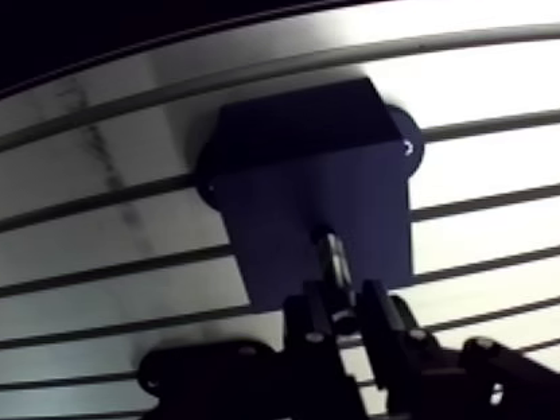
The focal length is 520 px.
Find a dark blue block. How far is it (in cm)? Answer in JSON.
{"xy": [310, 167], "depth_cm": 19.0}
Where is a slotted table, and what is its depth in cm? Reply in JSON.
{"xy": [61, 194], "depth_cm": 27.7}
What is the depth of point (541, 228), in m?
0.289
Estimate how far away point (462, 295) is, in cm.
32.5
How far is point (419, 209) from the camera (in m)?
0.289
